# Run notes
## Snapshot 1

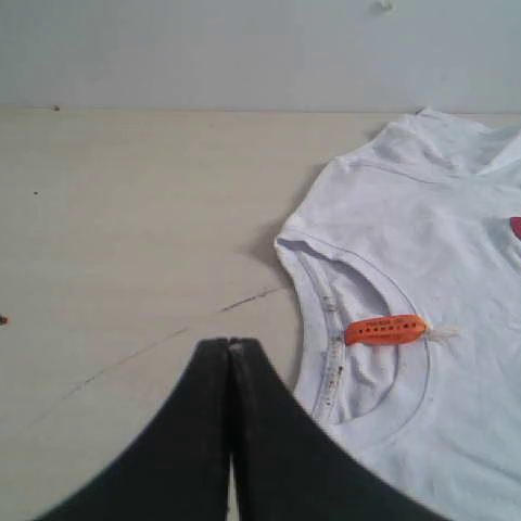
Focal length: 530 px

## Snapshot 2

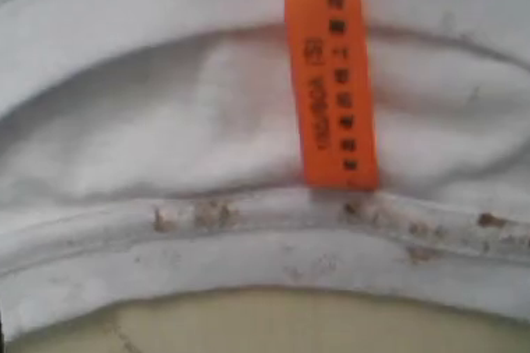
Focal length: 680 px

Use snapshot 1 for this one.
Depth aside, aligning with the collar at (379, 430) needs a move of 8.5 centimeters to the right and 13.4 centimeters down.
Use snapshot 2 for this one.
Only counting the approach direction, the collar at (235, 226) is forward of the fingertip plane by 2.5 centimeters.
